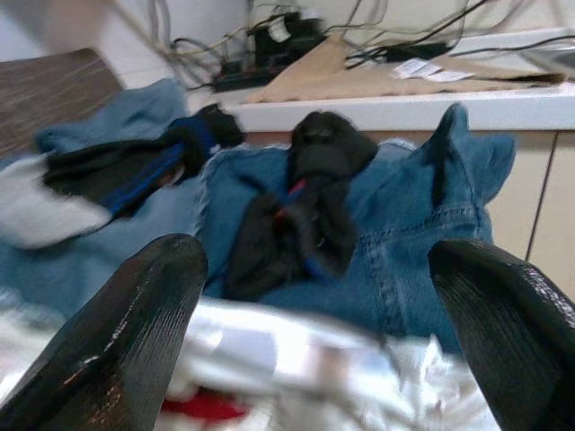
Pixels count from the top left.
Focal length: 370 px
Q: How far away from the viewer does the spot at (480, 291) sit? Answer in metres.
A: Approx. 0.078 m
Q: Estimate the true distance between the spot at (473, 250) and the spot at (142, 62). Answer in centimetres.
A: Approx. 68.3 cm
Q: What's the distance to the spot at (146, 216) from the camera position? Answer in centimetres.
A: Approx. 21.6 cm
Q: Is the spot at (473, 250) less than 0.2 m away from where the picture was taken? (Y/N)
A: Y
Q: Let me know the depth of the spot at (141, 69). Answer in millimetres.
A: Approx. 633 mm
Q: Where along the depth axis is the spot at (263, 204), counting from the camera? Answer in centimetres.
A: Approx. 23.5 cm
